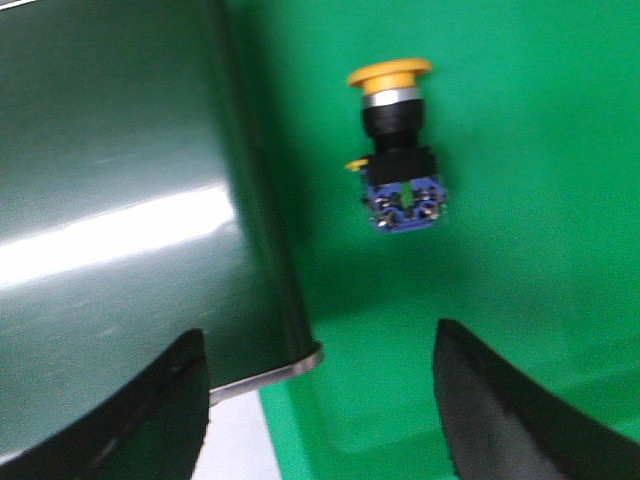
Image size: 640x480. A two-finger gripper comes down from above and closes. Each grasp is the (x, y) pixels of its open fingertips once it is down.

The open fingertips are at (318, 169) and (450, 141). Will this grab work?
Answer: Yes

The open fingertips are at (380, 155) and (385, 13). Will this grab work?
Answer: No

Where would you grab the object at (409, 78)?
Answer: [[322, 160], [447, 145]]

